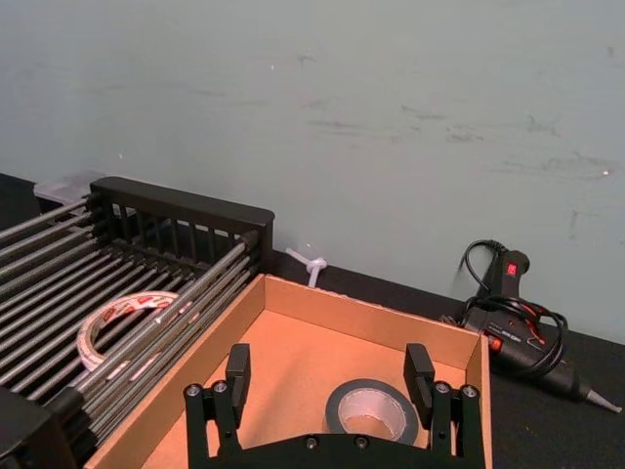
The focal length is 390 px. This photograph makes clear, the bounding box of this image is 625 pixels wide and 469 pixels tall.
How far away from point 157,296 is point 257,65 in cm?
25.1

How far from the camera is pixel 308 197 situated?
438mm

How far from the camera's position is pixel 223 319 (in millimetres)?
302

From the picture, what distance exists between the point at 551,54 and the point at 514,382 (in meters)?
0.262

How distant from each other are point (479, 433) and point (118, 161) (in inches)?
21.82

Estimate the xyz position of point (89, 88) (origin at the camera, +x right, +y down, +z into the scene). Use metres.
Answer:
(-0.299, -0.202, 0.506)

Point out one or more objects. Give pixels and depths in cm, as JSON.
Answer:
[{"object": "silver tape", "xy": [372, 412], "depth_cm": 27.3}]

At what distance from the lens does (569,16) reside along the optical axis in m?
0.282

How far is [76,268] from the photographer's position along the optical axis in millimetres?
403

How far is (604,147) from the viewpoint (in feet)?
1.005

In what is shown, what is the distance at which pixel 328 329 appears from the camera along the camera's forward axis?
1.170 ft

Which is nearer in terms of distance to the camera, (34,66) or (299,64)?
(299,64)

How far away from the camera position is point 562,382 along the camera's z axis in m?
0.292

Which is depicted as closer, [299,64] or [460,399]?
[460,399]

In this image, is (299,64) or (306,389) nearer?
(306,389)

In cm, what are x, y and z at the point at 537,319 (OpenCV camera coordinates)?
(18.7, 6.6, 31.9)

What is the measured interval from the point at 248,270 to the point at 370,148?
17.0cm

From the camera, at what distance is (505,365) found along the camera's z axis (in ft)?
1.006
